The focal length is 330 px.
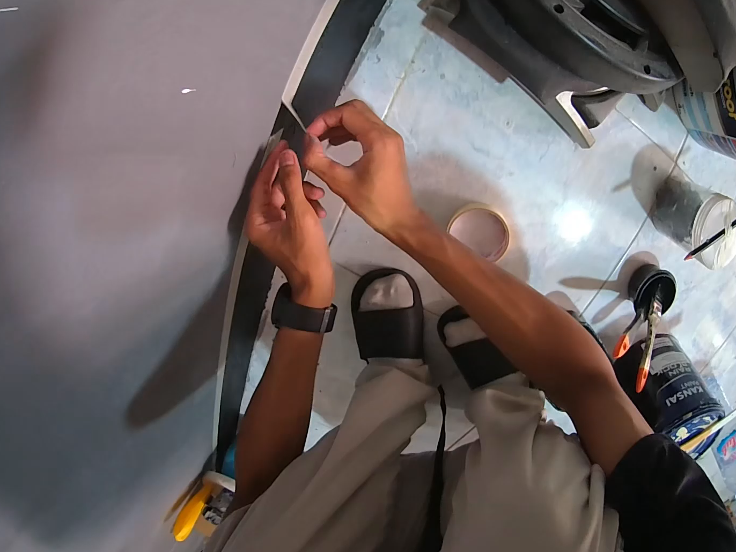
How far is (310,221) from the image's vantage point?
0.942 feet

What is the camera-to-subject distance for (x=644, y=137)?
29.9cm

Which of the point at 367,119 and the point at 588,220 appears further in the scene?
the point at 588,220

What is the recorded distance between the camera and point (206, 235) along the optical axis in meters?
0.285

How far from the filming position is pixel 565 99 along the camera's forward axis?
26.2 centimetres

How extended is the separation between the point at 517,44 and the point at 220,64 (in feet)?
0.838

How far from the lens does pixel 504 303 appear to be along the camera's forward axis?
280 millimetres

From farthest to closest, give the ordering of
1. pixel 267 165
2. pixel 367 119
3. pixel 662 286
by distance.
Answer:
pixel 662 286 → pixel 267 165 → pixel 367 119

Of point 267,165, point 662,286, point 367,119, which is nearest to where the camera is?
point 367,119

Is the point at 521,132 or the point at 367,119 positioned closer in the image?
the point at 367,119

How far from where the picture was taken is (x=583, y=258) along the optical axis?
0.397m

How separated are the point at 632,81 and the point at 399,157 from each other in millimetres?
243

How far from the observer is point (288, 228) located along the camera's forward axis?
0.953 feet

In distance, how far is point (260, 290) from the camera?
532mm

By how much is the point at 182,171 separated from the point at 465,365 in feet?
1.472

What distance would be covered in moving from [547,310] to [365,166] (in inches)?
8.32

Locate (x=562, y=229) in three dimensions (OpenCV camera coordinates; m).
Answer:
(0.263, -0.060, 0.391)

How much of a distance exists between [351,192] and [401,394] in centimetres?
24.2

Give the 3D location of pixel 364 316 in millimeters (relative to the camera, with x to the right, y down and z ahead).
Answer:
(-5, 60, 491)

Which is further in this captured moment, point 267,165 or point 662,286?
point 662,286

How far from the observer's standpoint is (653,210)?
332 millimetres

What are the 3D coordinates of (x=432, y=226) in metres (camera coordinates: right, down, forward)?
(0.061, -0.047, 0.310)

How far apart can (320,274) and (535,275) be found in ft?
1.003
